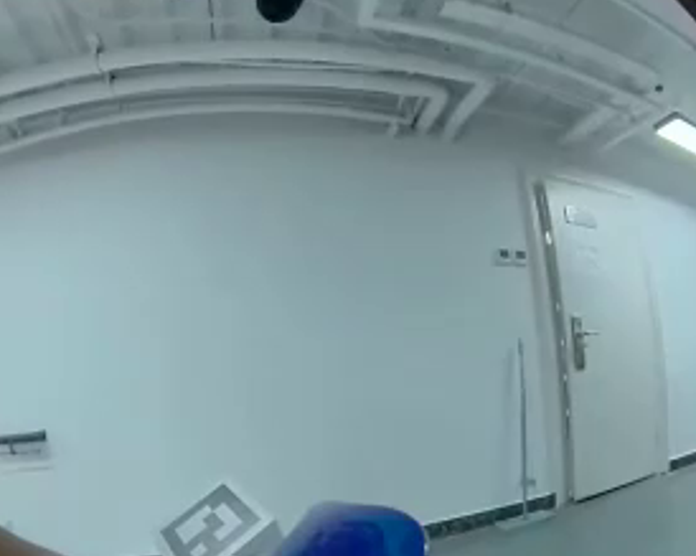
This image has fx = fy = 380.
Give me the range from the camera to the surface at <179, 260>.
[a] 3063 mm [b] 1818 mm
[b]
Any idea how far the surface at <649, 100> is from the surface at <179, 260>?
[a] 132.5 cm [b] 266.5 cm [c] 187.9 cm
[b]
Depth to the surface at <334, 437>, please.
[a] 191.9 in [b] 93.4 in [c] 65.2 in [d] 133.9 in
[c]
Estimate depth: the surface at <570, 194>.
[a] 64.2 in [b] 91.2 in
[b]
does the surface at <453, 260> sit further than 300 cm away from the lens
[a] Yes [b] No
[b]
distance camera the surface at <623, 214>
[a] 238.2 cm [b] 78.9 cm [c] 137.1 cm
[a]
